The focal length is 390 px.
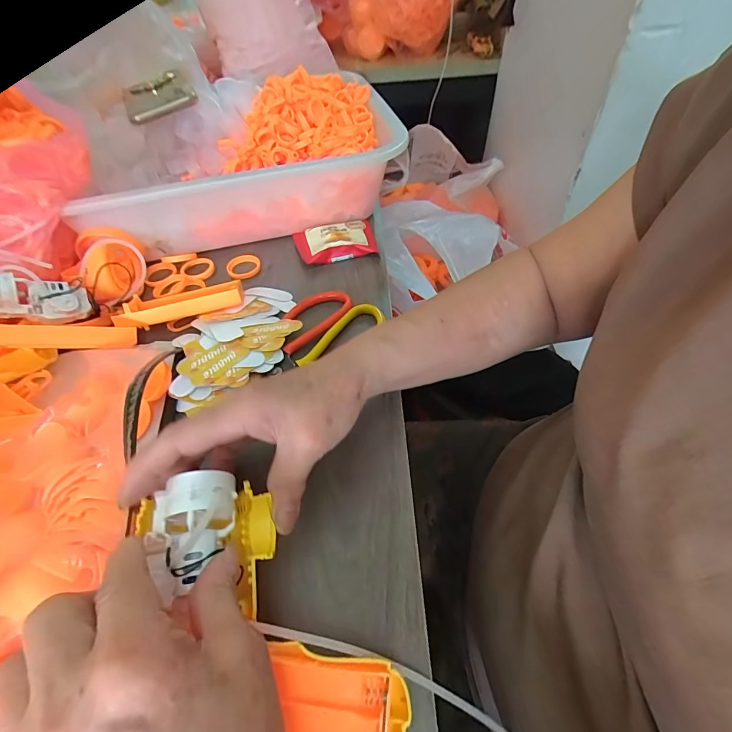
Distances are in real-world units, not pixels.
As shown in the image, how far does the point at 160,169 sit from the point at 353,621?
53.8 cm

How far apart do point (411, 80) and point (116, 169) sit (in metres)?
0.675

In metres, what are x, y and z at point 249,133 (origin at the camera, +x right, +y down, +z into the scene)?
(-0.138, -0.276, 0.464)

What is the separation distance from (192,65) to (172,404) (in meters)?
0.461

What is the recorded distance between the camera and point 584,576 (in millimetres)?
205

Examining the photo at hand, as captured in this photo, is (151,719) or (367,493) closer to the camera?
(151,719)

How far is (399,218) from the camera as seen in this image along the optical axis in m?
0.714

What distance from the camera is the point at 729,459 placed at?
0.135 metres

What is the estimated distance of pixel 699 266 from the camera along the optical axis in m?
0.164

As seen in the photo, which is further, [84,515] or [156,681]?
[84,515]

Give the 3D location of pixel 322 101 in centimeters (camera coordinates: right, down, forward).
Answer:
(-5.0, -30.4, 44.8)

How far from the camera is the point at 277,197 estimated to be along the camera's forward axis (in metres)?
0.388

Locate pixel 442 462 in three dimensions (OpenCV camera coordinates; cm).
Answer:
(7.9, 10.0, 40.4)

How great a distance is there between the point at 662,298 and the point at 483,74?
0.887 meters

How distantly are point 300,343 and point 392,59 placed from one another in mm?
848

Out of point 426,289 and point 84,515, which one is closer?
point 84,515

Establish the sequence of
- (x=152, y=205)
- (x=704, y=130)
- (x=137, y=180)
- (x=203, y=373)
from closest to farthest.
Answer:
(x=704, y=130) → (x=203, y=373) → (x=152, y=205) → (x=137, y=180)

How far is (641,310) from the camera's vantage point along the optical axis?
18.0 centimetres

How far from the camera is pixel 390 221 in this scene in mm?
709

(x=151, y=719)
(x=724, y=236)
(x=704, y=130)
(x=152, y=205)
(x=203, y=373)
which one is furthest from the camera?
(x=152, y=205)

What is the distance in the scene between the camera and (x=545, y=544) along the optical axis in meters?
0.230

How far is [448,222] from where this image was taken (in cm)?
57.9

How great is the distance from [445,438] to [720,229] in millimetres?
308
